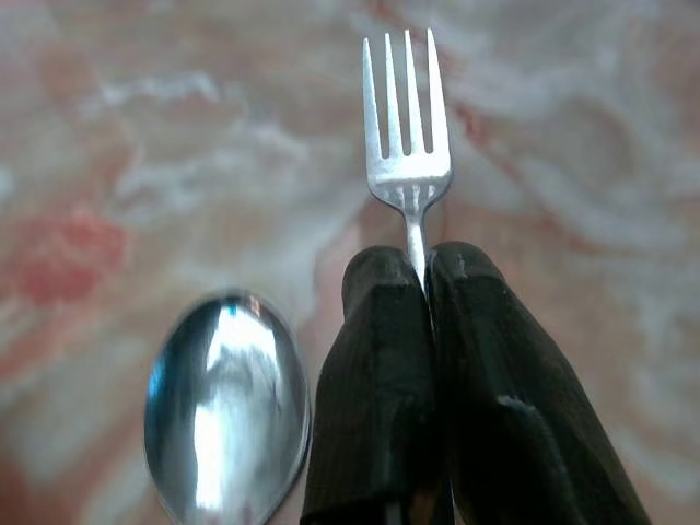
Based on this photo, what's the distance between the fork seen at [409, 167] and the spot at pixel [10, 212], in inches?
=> Approximately 5.9 in.
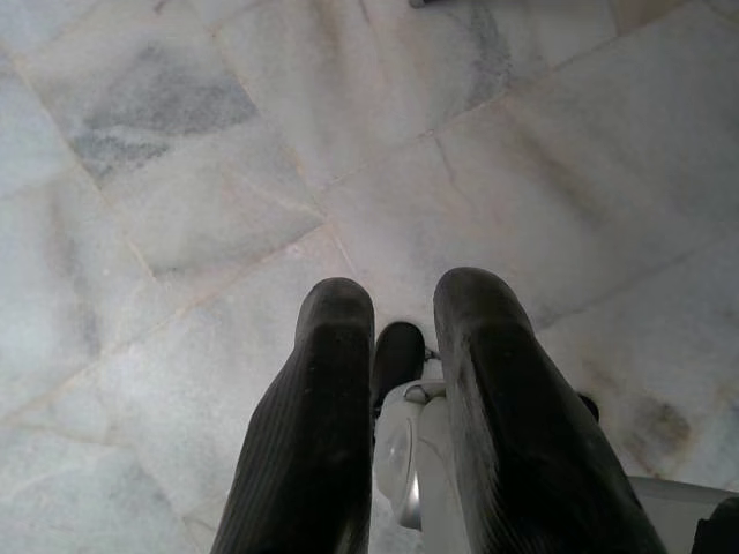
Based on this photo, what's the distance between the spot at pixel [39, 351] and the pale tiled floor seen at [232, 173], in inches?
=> Approximately 14.5 in.
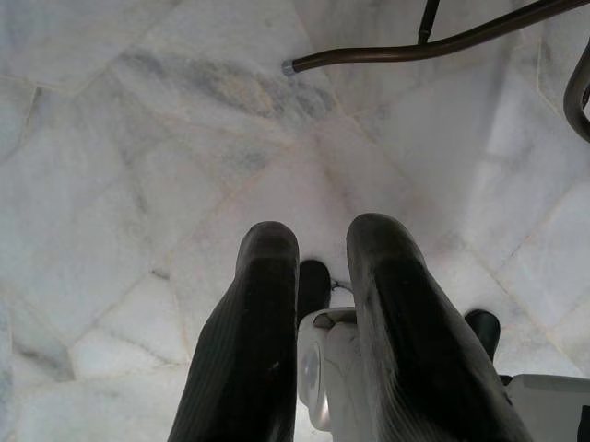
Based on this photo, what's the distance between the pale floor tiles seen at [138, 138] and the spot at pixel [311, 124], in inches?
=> Approximately 12.1 in.
